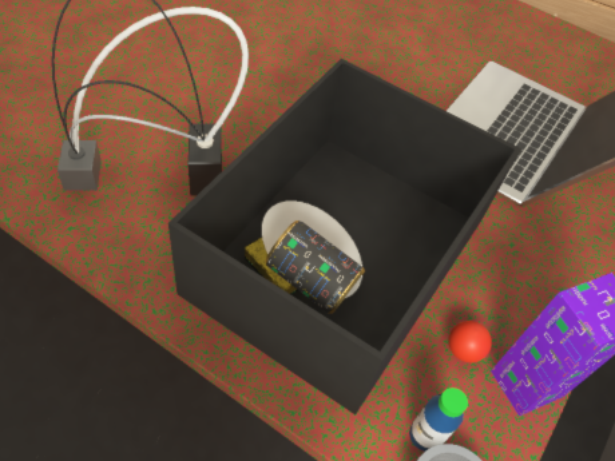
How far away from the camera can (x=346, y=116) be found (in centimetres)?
102.4

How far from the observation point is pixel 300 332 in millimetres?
733

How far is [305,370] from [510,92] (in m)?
0.713

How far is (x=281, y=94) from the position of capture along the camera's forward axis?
1150 mm

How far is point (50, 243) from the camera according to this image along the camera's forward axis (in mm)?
905

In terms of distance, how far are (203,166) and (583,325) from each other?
55.8 centimetres

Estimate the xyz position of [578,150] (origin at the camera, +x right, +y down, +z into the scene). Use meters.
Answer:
(0.442, -0.130, 1.034)

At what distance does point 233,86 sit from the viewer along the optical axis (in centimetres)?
114.9

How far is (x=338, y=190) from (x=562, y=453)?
0.894m

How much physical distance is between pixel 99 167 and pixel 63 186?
66 mm

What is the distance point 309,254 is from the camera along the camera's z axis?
766 millimetres

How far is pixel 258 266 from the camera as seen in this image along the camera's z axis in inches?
35.19

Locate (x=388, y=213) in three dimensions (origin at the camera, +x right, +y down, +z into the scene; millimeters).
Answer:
(130, -28, 1005)

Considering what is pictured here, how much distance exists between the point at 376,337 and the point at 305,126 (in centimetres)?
33.7

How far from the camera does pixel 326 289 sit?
762 millimetres

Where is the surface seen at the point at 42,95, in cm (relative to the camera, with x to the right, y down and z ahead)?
(-46.7, -23.7, 108.3)

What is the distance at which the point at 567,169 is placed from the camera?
39.41 inches
